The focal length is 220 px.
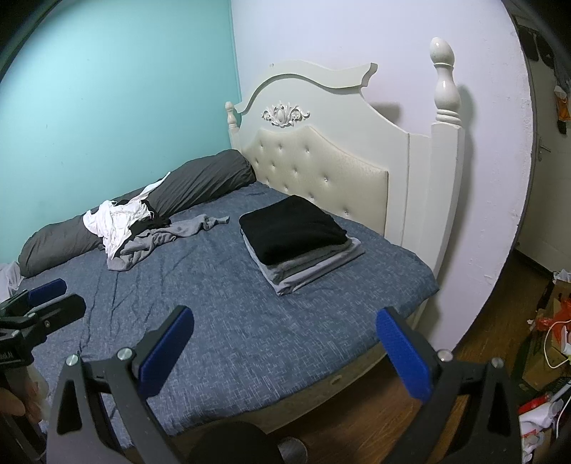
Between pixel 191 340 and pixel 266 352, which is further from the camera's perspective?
pixel 191 340

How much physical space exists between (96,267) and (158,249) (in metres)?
0.376

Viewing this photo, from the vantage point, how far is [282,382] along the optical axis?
0.329 metres

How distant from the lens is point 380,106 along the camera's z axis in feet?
1.729

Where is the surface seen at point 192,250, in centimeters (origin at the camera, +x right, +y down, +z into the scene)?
(-35.9, 2.0, 79.7)

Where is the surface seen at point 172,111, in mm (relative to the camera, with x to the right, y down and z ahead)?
(-754, -899, 1132)

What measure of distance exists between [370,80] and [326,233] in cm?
51.9

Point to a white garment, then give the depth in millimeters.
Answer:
(113, 221), 896 millimeters

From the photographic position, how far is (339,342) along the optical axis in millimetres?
380

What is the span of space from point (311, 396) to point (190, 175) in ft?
3.954

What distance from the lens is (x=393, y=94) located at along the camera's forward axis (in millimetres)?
468

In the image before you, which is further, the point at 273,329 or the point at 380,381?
the point at 380,381

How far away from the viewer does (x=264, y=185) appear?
3.894 feet

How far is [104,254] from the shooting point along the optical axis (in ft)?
2.803

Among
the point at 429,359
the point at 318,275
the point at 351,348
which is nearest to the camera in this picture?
the point at 429,359

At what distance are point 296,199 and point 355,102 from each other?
1.161 ft

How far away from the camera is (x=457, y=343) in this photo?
21.48 inches

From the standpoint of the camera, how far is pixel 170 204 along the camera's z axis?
1.082m
